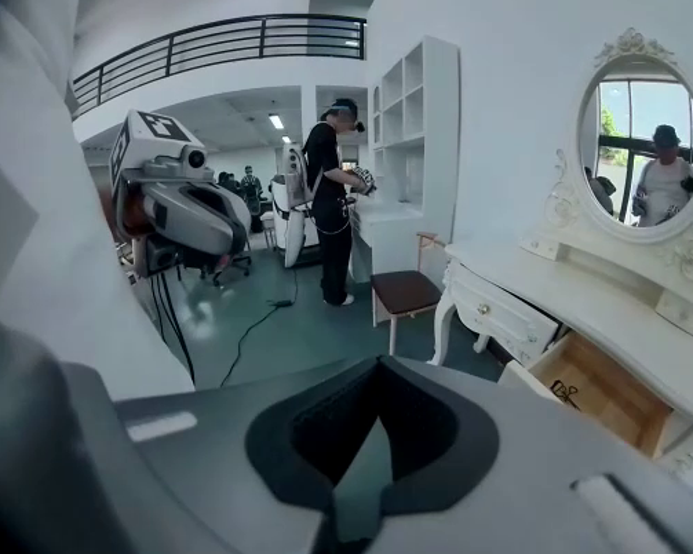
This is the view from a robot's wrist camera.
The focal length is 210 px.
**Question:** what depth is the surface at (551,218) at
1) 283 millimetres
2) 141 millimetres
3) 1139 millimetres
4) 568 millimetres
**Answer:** 4

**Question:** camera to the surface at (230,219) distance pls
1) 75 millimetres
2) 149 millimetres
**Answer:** 2

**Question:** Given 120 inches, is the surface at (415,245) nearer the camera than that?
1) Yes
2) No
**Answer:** 1

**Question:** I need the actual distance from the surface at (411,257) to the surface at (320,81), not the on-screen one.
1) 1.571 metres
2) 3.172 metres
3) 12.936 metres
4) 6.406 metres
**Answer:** 2

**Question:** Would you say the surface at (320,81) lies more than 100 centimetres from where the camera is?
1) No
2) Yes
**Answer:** 2

